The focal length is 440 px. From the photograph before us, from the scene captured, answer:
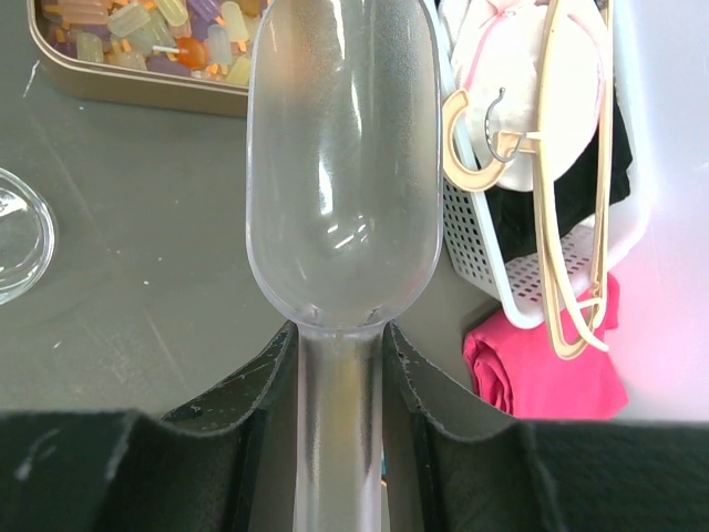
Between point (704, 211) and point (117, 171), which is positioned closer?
point (117, 171)

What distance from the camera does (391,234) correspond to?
0.13 metres

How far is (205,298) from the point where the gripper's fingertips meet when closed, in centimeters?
23.6

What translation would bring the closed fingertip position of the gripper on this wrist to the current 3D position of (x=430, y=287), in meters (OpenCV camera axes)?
(0.087, -0.001, 0.328)

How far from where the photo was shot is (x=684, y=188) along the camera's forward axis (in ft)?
1.54

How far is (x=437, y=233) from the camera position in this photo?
134 mm

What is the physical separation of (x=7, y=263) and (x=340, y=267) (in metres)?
0.28

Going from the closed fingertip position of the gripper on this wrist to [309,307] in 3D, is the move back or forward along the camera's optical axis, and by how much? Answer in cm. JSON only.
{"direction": "back", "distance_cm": 2.2}

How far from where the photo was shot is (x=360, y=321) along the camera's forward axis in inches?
5.01

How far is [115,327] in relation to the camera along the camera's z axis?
322 millimetres

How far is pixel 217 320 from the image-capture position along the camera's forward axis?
36.0 cm

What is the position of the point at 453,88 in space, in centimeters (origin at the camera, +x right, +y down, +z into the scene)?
(7.6, -13.9, 33.1)

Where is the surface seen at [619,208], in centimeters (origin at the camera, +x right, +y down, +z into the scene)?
(30.6, -7.0, 49.6)

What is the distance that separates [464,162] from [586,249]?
0.775 ft

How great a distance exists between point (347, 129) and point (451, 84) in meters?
0.24

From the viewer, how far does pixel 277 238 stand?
126 millimetres

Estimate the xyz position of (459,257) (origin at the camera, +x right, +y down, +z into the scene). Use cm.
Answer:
(11.1, -1.3, 45.9)

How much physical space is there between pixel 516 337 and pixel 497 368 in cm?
4.1

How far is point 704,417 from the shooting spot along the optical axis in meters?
0.57

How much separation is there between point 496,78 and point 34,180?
358 millimetres

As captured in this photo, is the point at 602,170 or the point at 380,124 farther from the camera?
the point at 602,170

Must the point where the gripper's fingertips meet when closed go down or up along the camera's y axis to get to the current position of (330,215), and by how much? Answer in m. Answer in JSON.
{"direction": "up", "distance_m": 0.036}

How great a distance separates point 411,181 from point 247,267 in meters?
0.26

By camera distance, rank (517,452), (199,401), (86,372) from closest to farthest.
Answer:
(517,452) → (199,401) → (86,372)

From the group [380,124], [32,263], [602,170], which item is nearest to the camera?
[380,124]

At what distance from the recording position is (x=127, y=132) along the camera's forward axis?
0.31 m

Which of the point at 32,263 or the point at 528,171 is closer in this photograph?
the point at 32,263
